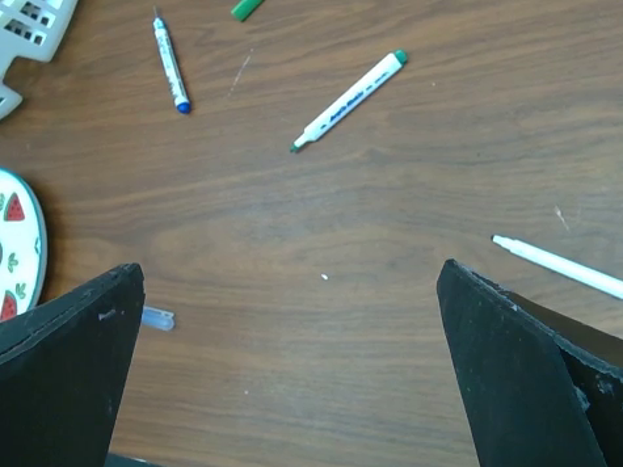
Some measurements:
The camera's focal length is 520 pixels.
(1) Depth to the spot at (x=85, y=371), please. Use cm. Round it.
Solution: 11 centimetres
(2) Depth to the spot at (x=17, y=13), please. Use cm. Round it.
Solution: 48 centimetres
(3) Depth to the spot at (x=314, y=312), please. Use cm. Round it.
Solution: 39 centimetres
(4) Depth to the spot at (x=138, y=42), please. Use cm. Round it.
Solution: 50 centimetres
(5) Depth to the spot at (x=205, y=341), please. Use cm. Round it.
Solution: 43 centimetres
